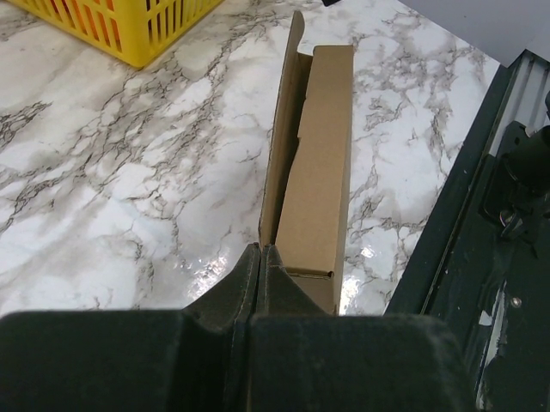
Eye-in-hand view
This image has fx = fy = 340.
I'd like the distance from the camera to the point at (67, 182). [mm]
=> Looks like 293 millimeters.
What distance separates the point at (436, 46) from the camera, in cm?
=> Its depth is about 54.7 centimeters.
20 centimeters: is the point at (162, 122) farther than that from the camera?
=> Yes
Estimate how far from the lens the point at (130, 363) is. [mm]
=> Approximately 31 millimeters.
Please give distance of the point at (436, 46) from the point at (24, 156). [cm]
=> About 59.0 centimeters apart.
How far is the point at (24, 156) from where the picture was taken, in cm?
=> The camera is 29.5 centimeters from the point at (24, 156).
